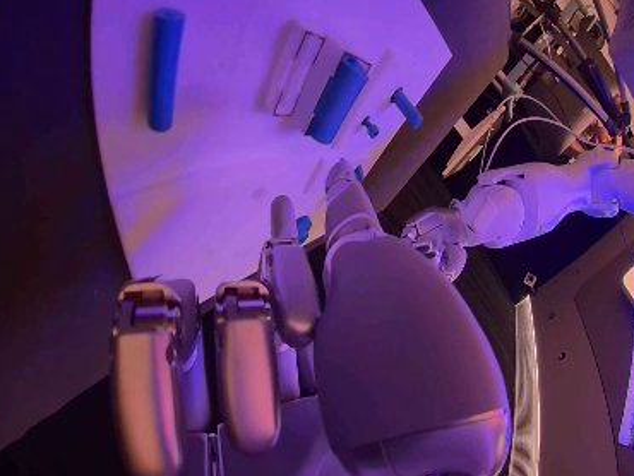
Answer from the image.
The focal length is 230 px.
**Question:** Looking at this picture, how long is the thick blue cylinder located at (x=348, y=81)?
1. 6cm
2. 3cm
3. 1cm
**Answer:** 1

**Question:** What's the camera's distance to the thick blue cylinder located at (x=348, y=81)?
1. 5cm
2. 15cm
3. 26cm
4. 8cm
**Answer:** 2

